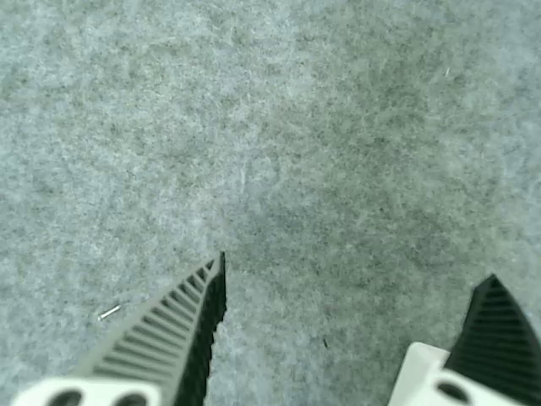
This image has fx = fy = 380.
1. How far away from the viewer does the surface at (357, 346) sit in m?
About 0.146 meters.
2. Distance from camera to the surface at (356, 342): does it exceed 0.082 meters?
Yes.
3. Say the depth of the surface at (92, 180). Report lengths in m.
About 0.137 meters.
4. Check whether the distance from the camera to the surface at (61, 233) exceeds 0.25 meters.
No.
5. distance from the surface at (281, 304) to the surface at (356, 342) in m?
About 0.032 meters.
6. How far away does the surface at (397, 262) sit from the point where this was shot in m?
About 0.142 meters.
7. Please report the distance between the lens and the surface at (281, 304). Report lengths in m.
About 0.142 meters.
